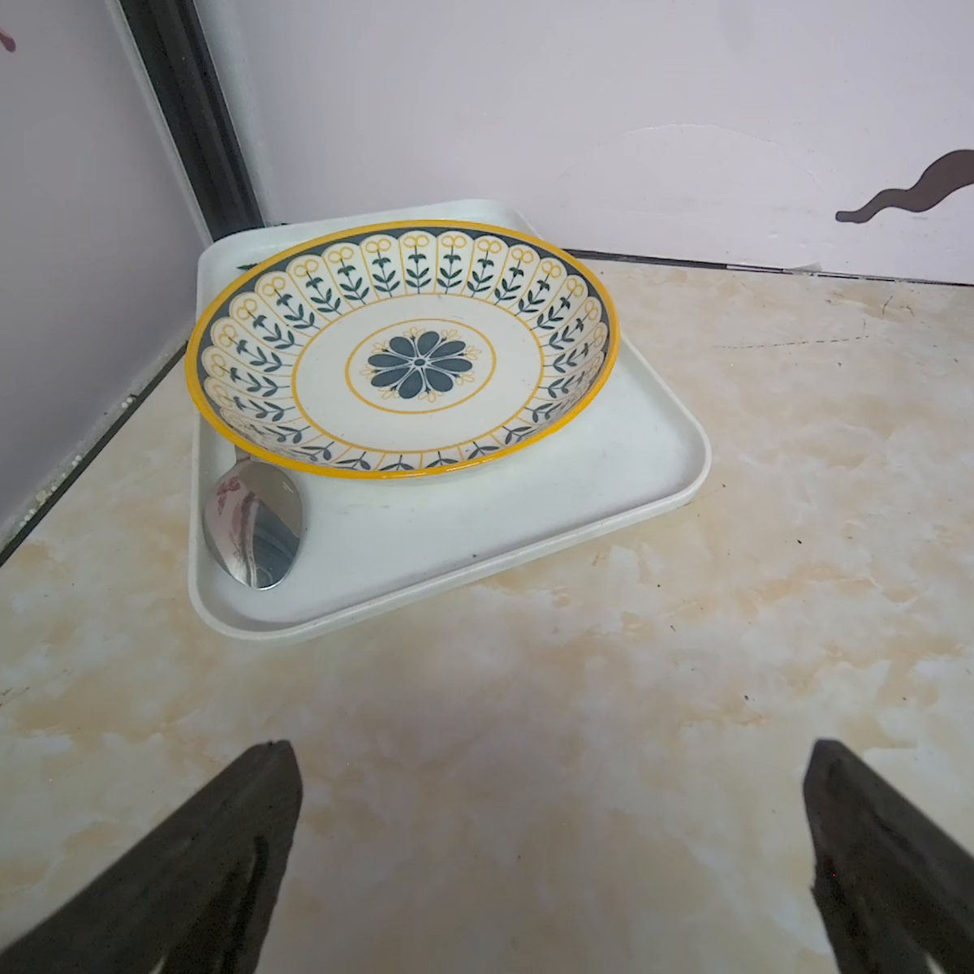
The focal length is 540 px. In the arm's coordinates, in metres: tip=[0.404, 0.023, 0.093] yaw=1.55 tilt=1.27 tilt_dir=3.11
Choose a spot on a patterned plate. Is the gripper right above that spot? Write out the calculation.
Patterned plate: at (403, 354)
Spot straight below the gripper: (530, 884)
Error right in the picture ≈ -0.068 m
Error up in the picture ≈ 0.215 m
Picture right, in the arm's axes = (cos(yaw), sin(yaw)) = (cos(1.55), sin(1.55)) = (0.021, 1.000)
Picture up, in the arm's axes = (-sin(yaw), cos(yaw)) = (-1.000, 0.021)
Move = error right × picture right + error up × picture up = -0.068 × (0.021, 1.000) + 0.215 × (-1.000, 0.021) = (-0.216, -0.063) m
New position = tip + move = (0.404, 0.023) + (-0.216, -0.063) = (0.188, -0.040) m
Distance to move = √((-0.216)² + (-0.063)²) = 0.225 m
Lined up (within 0.02 m)? 0.225 ≥ 0.02, so no
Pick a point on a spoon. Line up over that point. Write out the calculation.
Spoon: at (255, 526)
Spot straight below the gripper: (530, 884)
Error right in the picture ≈ -0.111 m
Error up in the picture ≈ 0.109 m
Picture right, in the arm's axes = (cos(yaw), sin(yaw)) = (cos(1.55), sin(1.55)) = (0.021, 1.000)
Picture up, in the arm's axes = (-sin(yaw), cos(yaw)) = (-1.000, 0.021)
Move = error right × picture right + error up × picture up = -0.111 × (0.021, 1.000) + 0.109 × (-1.000, 0.021) = (-0.111, -0.109) m
New position = tip + move = (0.404, 0.023) + (-0.111, -0.109) = (0.293, -0.086) m
Distance to move = √((-0.111)² + (-0.109)²) = 0.156 m
Lined up already (within 0.02 m)? 0.156 ≥ 0.02, so no
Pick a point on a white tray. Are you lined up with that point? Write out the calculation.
White tray: at (513, 506)
Spot straight below the gripper: (530, 884)
Error right in the picture ≈ -0.008 m
Error up in the picture ≈ 0.125 m
Picture right, in the arm's axes = (cos(yaw), sin(yaw)) = (cos(1.55), sin(1.55)) = (0.021, 1.000)
Picture up, in the arm's axes = (-sin(yaw), cos(yaw)) = (-1.000, 0.021)
Move = error right × picture right + error up × picture up = -0.008 × (0.021, 1.000) + 0.125 × (-1.000, 0.021) = (-0.125, -0.005) m
New position = tip + move = (0.404, 0.023) + (-0.125, -0.005) = (0.279, 0.018) m
Distance to move = √((-0.125)² + (-0.005)²) = 0.125 m
Lined up (within 0.02 m)? 0.125 ≥ 0.02, so no
